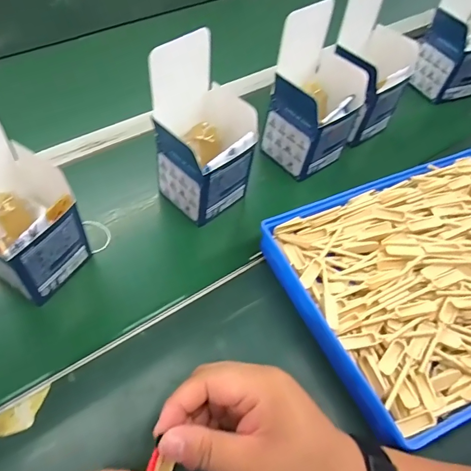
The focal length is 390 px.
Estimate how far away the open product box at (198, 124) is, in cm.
43.3
